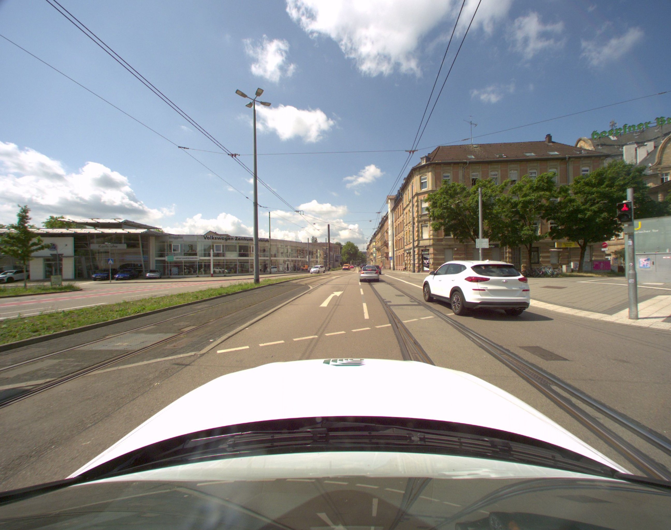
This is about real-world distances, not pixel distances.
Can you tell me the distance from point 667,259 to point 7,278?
6796cm

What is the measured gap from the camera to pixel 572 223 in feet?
92.7

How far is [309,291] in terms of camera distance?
1476 cm

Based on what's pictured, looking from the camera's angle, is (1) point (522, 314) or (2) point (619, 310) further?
(2) point (619, 310)

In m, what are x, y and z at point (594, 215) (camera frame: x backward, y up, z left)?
(-25.43, 4.84, -25.77)

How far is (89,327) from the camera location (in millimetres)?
6375

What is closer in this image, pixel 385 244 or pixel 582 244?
pixel 582 244

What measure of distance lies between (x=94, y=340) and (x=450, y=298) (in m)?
9.37

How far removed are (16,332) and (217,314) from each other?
432cm

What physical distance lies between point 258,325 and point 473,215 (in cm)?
2788

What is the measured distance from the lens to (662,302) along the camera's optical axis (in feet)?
28.9

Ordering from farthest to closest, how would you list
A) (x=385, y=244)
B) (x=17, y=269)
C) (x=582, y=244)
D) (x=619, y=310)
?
(x=385, y=244), (x=17, y=269), (x=582, y=244), (x=619, y=310)

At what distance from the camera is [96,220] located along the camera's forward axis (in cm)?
4613

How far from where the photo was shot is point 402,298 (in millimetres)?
11471

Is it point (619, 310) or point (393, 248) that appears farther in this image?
point (393, 248)

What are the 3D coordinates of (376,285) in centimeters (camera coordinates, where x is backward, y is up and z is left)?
(-1848, -162, -267)

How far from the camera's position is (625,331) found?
5.68 meters

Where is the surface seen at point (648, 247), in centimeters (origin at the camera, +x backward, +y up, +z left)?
(-1642, 106, -2017)

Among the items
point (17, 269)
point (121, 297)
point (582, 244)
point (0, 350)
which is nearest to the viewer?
point (0, 350)

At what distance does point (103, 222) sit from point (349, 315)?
182ft

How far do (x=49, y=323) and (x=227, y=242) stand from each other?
41.4m

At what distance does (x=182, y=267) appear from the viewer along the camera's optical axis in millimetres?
48776

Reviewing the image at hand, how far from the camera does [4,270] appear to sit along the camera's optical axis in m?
38.2
